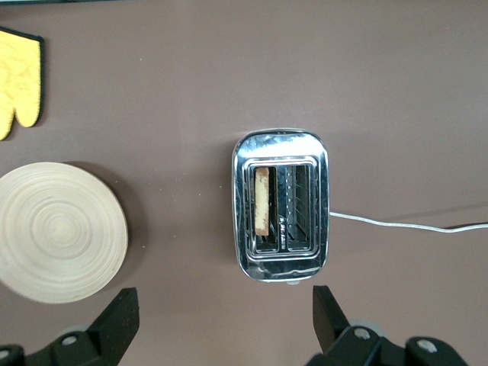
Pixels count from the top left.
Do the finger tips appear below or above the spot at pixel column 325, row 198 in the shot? The finger tips appear below the spot at pixel column 325, row 198 in the shot.
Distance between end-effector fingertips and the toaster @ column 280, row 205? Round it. Around 32cm, I'd say.
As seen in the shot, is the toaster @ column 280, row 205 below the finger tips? No.
